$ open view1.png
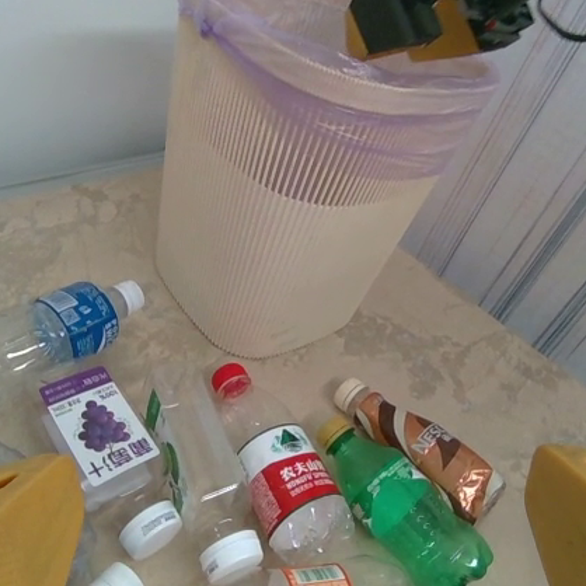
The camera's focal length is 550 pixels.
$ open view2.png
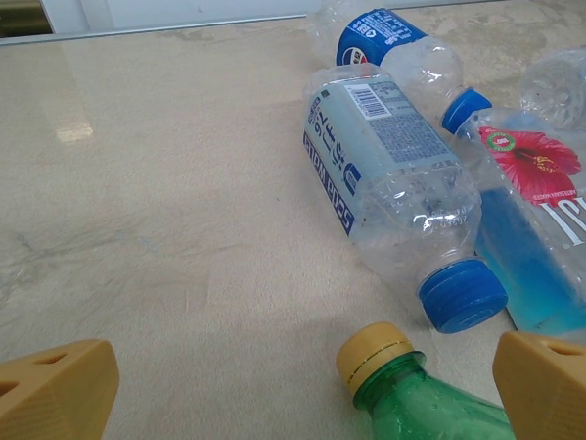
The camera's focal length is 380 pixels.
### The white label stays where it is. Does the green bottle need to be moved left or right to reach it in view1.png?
left

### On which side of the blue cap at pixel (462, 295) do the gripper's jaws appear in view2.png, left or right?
left

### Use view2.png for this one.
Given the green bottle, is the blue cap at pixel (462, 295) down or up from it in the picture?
up

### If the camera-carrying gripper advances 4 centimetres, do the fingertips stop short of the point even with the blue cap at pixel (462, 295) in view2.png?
Yes

